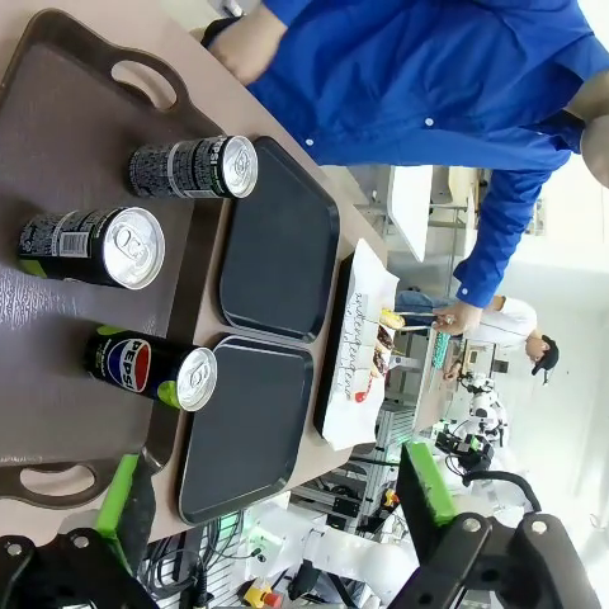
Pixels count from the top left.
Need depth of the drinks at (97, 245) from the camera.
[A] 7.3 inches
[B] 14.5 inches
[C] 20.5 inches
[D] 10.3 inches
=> [D]
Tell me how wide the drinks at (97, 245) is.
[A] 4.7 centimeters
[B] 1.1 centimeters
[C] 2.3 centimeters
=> [A]
